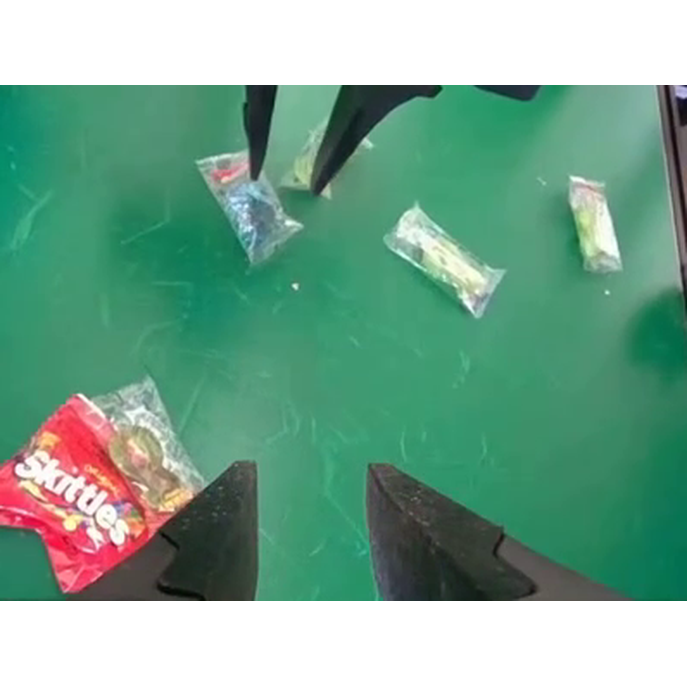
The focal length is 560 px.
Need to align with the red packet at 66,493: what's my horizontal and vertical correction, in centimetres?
Shift 9.6 centimeters left and 6.9 centimeters down.

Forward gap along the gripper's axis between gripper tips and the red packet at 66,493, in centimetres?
Something like 11.4 centimeters.

